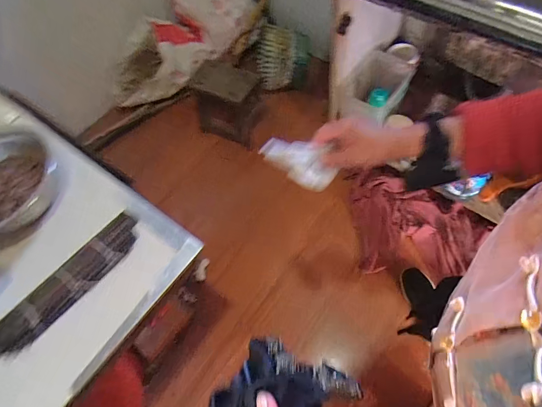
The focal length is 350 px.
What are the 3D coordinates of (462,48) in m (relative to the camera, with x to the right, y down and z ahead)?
(0.438, -0.352, 0.770)

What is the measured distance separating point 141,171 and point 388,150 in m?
1.351

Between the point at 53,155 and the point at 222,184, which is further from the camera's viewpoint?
the point at 222,184

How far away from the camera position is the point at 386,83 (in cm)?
134.0

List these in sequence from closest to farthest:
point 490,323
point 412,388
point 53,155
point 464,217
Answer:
point 490,323
point 53,155
point 412,388
point 464,217

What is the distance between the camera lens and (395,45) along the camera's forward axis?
4.158ft

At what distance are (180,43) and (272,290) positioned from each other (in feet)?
3.740

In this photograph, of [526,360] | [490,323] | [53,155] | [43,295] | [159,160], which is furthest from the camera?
[159,160]

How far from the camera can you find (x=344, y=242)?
51.11 inches

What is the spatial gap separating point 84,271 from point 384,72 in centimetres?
112.6

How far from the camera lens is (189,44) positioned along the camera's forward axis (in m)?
1.538

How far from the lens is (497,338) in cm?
21.6

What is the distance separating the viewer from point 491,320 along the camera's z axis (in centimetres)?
22.5

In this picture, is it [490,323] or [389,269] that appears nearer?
[490,323]

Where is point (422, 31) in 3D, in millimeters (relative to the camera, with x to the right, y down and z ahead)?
(541, -614, 1216)

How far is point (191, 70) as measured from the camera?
1592mm

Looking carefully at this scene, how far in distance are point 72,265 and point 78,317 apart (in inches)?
3.64

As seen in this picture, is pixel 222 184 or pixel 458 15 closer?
pixel 458 15

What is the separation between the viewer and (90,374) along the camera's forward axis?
1.900ft

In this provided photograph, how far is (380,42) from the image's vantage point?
1193mm

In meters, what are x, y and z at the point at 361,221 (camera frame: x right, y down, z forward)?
(0.343, 0.069, 1.299)

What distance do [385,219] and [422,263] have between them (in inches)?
7.96

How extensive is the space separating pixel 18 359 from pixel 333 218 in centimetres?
100.0
